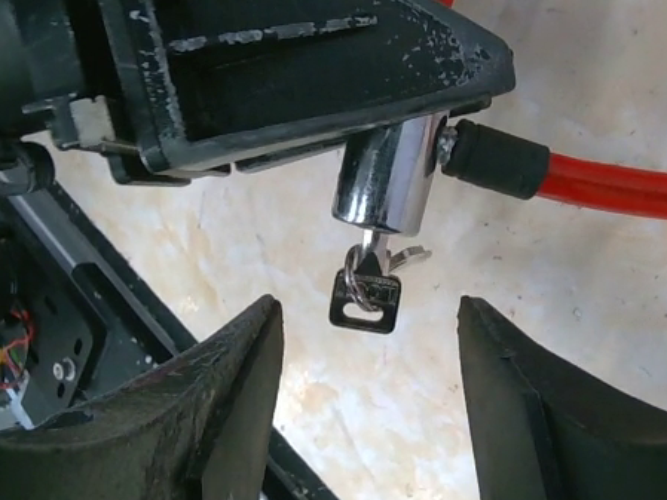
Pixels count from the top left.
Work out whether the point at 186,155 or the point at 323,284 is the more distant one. My answer is the point at 323,284.
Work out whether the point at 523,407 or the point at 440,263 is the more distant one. My answer is the point at 440,263.
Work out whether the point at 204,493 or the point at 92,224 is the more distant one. My answer is the point at 92,224.
